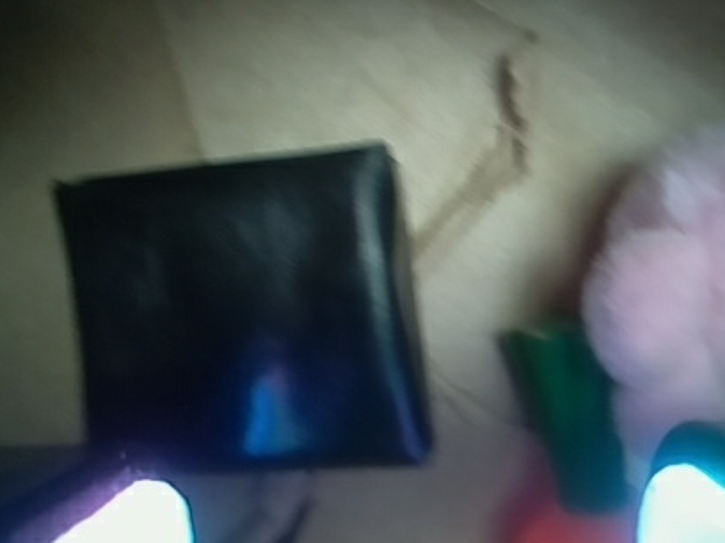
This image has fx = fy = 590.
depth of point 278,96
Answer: 10.0 cm
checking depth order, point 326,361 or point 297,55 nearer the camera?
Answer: Point 326,361
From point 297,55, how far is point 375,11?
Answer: 1.6 cm
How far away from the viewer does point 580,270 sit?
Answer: 10.4 cm
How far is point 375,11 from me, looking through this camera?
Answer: 10.1 cm
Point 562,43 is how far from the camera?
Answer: 10.2 cm
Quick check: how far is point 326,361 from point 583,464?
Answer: 4.6 cm
